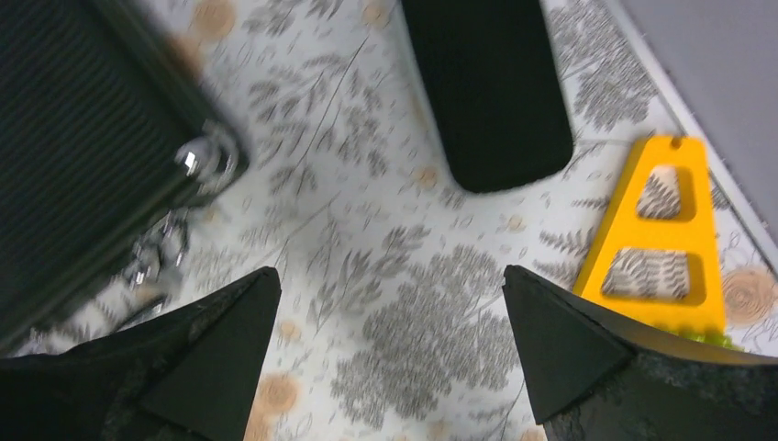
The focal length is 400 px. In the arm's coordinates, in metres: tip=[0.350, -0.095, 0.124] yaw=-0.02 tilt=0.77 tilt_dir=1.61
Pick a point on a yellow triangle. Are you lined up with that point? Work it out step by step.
Yellow triangle: pixel (684, 233)
Going straight down, the gripper lands at: (402, 233)
Gap right in the picture: about 0.176 m
Gap up in the picture: about 0.003 m
Picture right, in the arm's axes = (cos(yaw), sin(yaw)) = (cos(-0.02), sin(-0.02)) = (1.000, -0.020)
Picture up, in the arm's axes = (-sin(yaw), cos(yaw)) = (0.020, 1.000)
Move = gap right * picture right + gap up * picture up = 0.176 * (1.000, -0.020) + 0.003 * (0.020, 1.000) = (0.176, -0.001) m
New position = tip + move = (0.350, -0.095) + (0.176, -0.001) = (0.526, -0.096) m
Distance to move = sqrt(0.176^2 + (-0.001)^2) = 0.176 m
Lined up (within 0.02 m)? 0.176 >= 0.02, so no
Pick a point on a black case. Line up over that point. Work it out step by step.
Black case: pixel (106, 106)
Going straight down, the gripper lands at: (402, 233)
Gap right in the picture: about -0.150 m
Gap up in the picture: about 0.074 m
Picture right, in the arm's axes = (cos(yaw), sin(yaw)) = (cos(-0.02), sin(-0.02)) = (1.000, -0.020)
Picture up, in the arm's axes = (-sin(yaw), cos(yaw)) = (0.020, 1.000)
Move = gap right * picture right + gap up * picture up = -0.150 * (1.000, -0.020) + 0.074 * (0.020, 1.000) = (-0.149, 0.077) m
New position = tip + move = (0.350, -0.095) + (-0.149, 0.077) = (0.201, -0.018) m
Distance to move = sqrt((-0.149)^2 + 0.077^2) = 0.168 m
Lined up before moving (within 0.02 m)? 0.168 >= 0.02, so no
